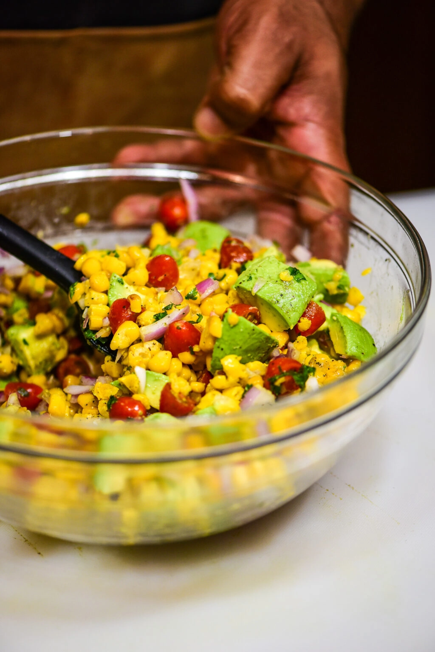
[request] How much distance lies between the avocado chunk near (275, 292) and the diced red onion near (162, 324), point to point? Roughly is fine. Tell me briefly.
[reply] Close to 6 centimeters.
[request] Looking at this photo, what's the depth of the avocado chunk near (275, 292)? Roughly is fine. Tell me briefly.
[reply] About 43 centimeters.
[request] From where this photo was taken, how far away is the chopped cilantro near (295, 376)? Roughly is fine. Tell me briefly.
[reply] Maybe 40 centimeters.
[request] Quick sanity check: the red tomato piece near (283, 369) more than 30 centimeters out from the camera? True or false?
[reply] true
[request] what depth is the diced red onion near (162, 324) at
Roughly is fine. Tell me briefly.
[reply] I'd say 43 centimeters.
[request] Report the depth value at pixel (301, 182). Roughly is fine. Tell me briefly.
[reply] About 55 centimeters.
